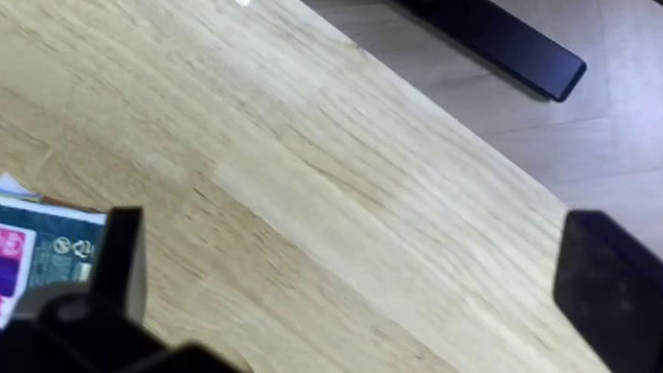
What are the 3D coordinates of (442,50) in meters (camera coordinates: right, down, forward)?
(0.175, -0.220, 1.270)

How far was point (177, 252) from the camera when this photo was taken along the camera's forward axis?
0.547 metres

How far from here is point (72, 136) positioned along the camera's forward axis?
0.531 meters

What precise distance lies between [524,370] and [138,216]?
48.1cm

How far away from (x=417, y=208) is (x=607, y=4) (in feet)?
2.837

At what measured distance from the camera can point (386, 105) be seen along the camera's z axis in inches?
21.58

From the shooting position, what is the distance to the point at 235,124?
1.773 ft

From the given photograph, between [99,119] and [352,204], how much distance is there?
0.191 meters

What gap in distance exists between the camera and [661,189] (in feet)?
4.365

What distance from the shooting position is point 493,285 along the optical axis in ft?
1.867

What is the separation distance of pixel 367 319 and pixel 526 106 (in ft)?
2.668

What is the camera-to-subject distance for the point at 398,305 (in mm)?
565

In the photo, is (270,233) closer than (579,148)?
Yes

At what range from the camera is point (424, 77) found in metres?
1.274

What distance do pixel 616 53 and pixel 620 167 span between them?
0.599 feet

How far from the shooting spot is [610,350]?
15.1 cm

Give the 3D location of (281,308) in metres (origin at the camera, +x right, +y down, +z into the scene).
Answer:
(-0.037, 0.088, 0.558)

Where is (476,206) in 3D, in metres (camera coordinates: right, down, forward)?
(0.099, 0.013, 0.562)

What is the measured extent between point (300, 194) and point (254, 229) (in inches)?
1.62

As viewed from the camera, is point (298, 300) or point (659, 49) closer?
point (298, 300)
